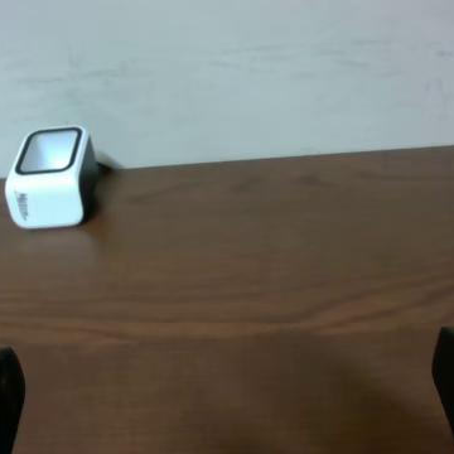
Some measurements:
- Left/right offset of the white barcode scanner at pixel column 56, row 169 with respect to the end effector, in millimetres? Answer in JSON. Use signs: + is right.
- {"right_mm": -189}
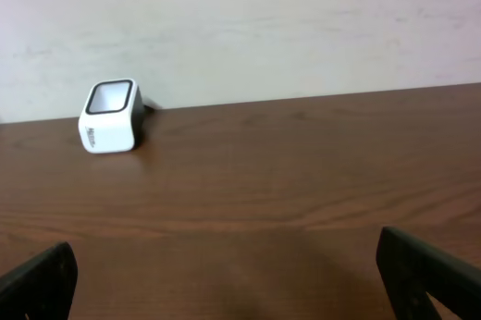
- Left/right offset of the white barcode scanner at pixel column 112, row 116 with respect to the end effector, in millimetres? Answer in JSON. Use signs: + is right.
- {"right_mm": -167}
